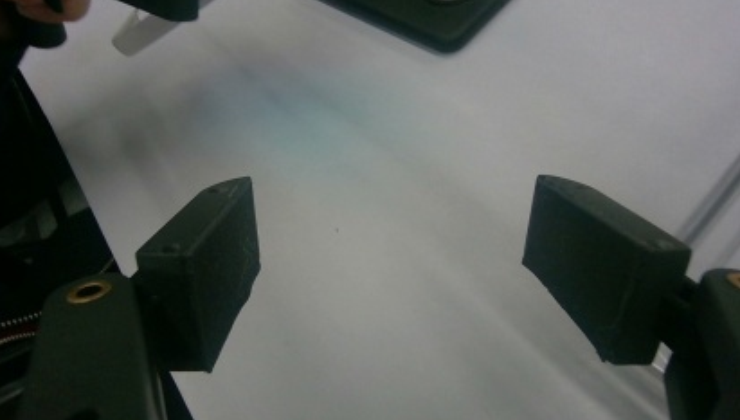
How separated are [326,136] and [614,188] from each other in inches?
6.08

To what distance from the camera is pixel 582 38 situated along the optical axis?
21.6cm

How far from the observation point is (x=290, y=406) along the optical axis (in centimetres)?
17.5

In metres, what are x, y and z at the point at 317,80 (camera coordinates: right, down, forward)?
(-0.035, -0.088, 0.265)

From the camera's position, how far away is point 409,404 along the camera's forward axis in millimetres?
161

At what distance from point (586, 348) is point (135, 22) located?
0.870 feet

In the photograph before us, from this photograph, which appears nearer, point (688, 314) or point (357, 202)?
point (688, 314)

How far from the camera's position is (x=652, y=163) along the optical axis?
17.5 cm

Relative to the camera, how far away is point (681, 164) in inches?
6.72

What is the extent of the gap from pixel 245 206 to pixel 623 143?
0.577 feet

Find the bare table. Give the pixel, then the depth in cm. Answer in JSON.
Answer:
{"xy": [389, 155], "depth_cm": 21.9}

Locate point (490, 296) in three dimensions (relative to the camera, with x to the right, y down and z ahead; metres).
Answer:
(0.052, 0.038, 0.170)

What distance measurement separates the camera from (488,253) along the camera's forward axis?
17.9 centimetres

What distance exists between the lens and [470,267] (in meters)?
0.178

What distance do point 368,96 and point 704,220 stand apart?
0.582 feet

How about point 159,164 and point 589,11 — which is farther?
point 159,164

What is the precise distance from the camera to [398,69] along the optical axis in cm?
24.7

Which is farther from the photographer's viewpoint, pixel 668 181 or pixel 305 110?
pixel 305 110
